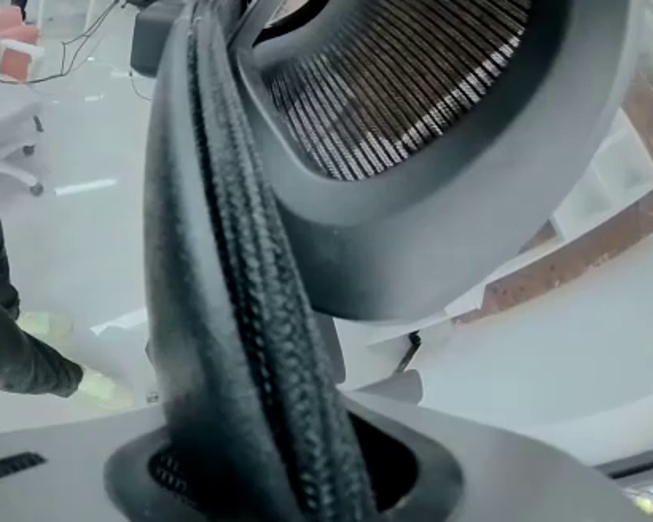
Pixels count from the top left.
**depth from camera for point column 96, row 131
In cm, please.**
93 cm.

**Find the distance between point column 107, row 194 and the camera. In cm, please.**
87 cm.

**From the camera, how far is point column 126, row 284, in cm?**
81 cm.

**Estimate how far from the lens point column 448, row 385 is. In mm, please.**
1134 mm.

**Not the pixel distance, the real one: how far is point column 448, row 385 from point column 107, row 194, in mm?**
2008 mm.

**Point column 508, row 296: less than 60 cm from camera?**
No.

